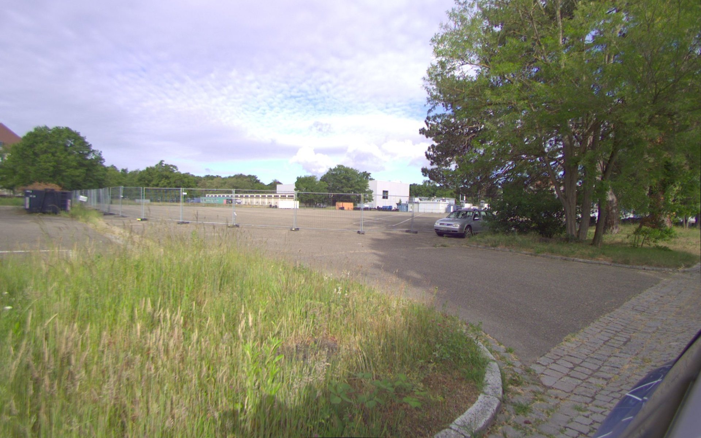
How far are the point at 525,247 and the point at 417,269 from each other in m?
6.70

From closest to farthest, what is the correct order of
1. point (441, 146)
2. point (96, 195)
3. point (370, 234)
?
point (370, 234), point (441, 146), point (96, 195)

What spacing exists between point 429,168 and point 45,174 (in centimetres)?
6477

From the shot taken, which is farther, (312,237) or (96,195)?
(96,195)

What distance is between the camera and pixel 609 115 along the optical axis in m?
10.9

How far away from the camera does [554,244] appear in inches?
531

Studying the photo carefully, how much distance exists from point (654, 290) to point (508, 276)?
2795 millimetres

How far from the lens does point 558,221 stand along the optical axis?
51.3 ft

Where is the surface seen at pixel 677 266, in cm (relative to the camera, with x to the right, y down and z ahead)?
(955, 144, 1045)

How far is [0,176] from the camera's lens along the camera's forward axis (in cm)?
6818

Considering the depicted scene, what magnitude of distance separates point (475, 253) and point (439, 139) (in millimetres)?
12079

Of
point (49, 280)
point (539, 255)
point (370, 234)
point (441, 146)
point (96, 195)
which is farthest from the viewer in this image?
point (96, 195)

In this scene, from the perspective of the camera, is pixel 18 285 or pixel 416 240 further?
pixel 416 240

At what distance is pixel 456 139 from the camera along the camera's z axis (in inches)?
855

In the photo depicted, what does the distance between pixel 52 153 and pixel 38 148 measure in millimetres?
2890

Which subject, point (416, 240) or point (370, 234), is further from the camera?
point (370, 234)

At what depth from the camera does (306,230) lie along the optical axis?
62.3ft

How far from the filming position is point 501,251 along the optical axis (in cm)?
1273

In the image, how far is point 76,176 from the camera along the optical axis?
76777mm

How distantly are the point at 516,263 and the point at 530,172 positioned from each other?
956 cm

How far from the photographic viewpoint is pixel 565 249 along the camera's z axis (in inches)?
477

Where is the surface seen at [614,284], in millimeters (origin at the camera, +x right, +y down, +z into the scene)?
(5692, 1411, 7676)

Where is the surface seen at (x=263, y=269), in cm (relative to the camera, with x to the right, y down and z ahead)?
(-133, 86, 588)
